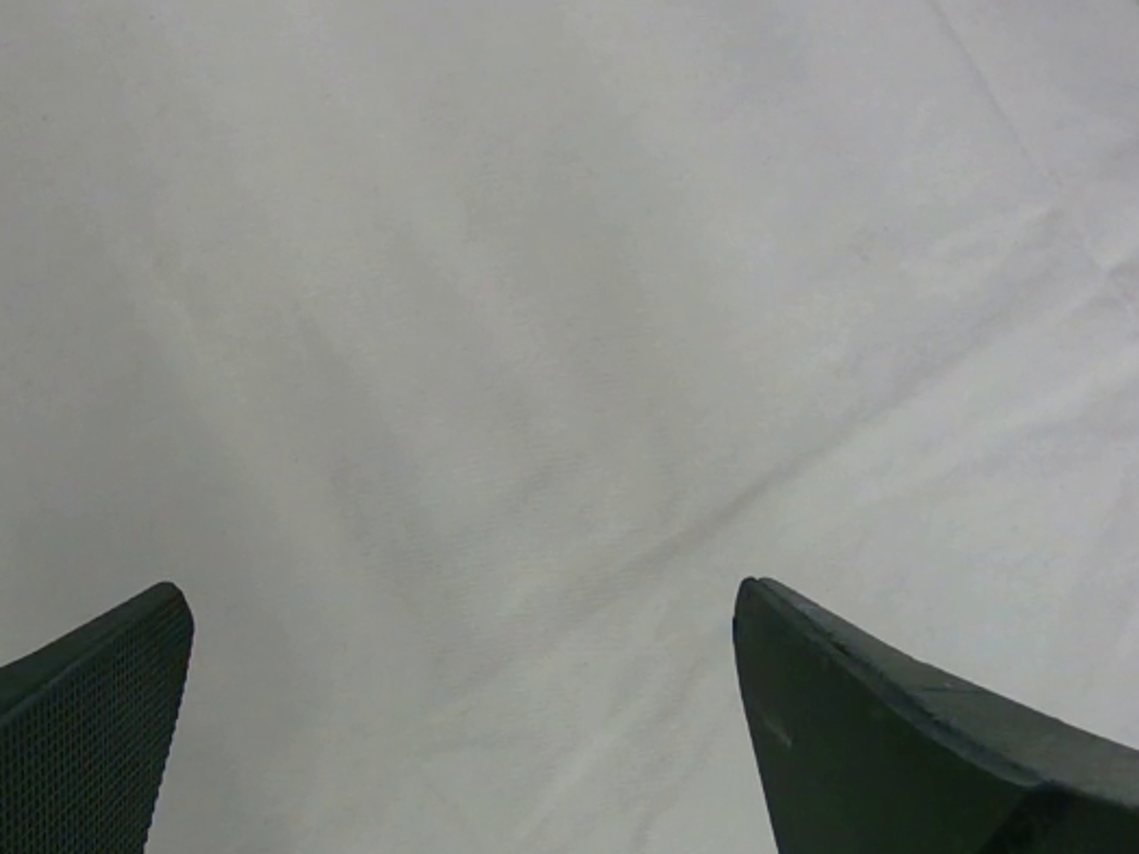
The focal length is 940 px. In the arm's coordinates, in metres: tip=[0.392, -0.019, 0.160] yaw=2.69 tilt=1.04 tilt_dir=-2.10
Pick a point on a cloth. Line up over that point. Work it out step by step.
Cloth: at (448, 307)
Where the gripper would land: (405, 622)
Offset right in the picture ≈ 0.012 m
Offset up in the picture ≈ 0.098 m
Picture right, in the arm's axes = (cos(yaw), sin(yaw)) = (cos(2.69), sin(2.69)) = (-0.900, 0.436)
Picture up, in the arm's axes = (-sin(yaw), cos(yaw)) = (-0.436, -0.900)
Move = offset right × picture right + offset up × picture up = 0.012 × (-0.900, 0.436) + 0.098 × (-0.436, -0.900) = (-0.054, -0.083) m
New position = tip + move = (0.392, -0.019) + (-0.054, -0.083) = (0.338, -0.102) m
Length of the move = √((-0.054)² + (-0.083)²) = 0.099 m
Already lined up (within 0.02 m)? 0.099 ≥ 0.02, so no
